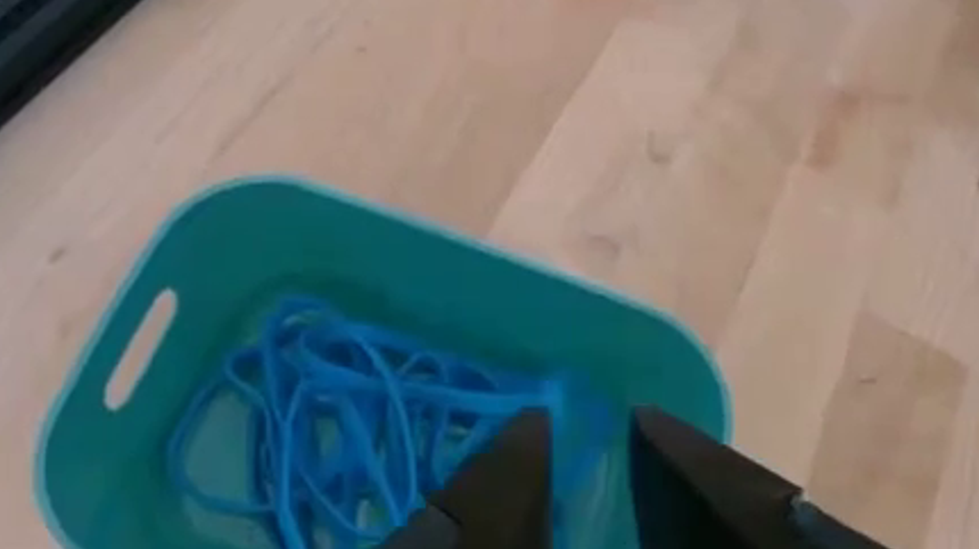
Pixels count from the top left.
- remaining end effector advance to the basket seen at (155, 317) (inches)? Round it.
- 4 inches
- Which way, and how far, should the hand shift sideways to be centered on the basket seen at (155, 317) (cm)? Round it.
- left: 11 centimetres
